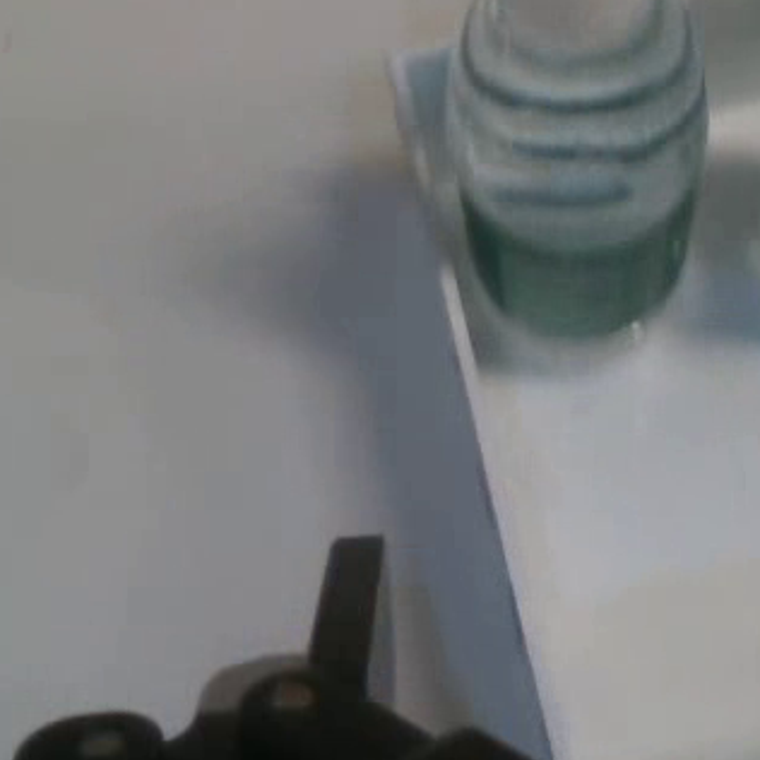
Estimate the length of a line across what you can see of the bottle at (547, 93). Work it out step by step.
Real span: about 5.6 cm
Edge pixels: (448, 93), (703, 93)
Apparent span = 703 - 448 = 255 px
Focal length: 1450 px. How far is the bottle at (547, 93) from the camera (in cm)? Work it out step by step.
Distance from the camera = focal length * real span / apparent span = 1450 * 5.6 / 255 = 31.8 cm
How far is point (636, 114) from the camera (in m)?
0.30
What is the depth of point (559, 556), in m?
0.41
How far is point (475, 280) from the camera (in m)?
0.42
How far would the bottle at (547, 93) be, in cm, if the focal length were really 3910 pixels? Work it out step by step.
Distance from the camera = focal length * real span / apparent span = 3910 * 5.6 / 255 = 85.9 cm
